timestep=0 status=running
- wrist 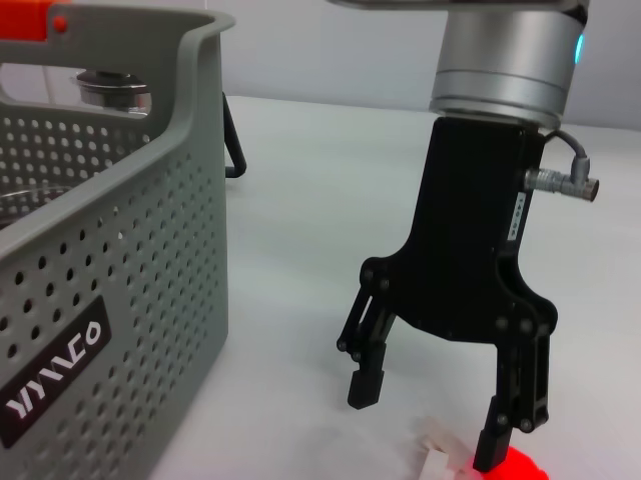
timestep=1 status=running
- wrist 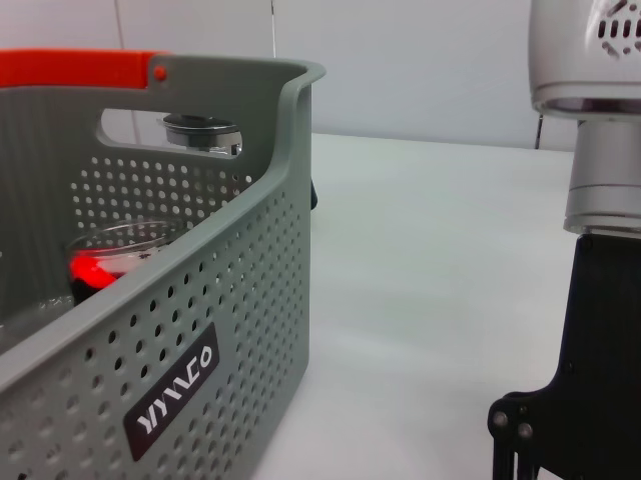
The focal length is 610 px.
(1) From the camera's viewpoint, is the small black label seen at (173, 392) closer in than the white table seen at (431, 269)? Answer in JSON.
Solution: {"value": true}
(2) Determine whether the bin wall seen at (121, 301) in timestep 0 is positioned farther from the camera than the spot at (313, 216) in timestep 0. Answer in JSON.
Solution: {"value": false}
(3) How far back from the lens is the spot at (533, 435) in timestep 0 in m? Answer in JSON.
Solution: {"value_m": 0.316}
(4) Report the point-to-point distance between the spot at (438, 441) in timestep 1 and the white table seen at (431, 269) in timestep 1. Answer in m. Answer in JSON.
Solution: {"value_m": 0.197}
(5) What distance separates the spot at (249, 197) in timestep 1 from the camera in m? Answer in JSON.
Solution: {"value_m": 0.256}
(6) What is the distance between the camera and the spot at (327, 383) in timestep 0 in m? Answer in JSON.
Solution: {"value_m": 0.349}
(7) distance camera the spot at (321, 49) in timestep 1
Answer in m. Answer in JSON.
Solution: {"value_m": 0.862}
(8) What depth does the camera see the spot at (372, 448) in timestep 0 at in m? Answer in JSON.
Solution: {"value_m": 0.308}
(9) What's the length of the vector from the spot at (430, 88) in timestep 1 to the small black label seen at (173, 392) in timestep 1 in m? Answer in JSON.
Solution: {"value_m": 0.685}
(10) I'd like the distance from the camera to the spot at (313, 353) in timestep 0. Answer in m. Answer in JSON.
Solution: {"value_m": 0.372}
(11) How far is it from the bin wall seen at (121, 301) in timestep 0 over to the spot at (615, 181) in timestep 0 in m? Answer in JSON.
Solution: {"value_m": 0.536}
